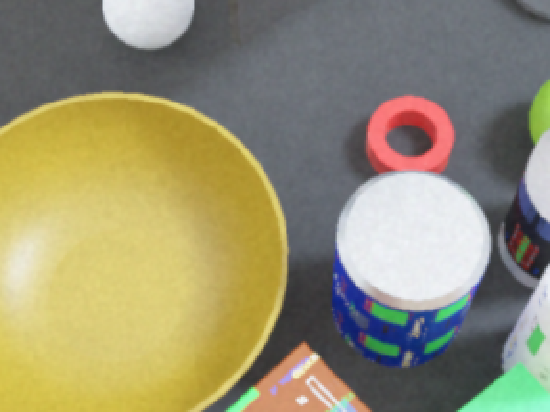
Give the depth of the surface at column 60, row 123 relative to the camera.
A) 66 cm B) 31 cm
A
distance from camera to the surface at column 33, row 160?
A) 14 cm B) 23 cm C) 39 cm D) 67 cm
D
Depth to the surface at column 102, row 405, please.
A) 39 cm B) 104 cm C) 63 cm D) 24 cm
C
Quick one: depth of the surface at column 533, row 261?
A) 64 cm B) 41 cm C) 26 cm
A
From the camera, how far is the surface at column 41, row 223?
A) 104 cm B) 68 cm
B
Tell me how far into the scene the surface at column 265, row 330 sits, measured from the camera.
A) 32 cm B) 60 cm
B
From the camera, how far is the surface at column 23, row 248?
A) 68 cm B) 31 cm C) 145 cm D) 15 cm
A
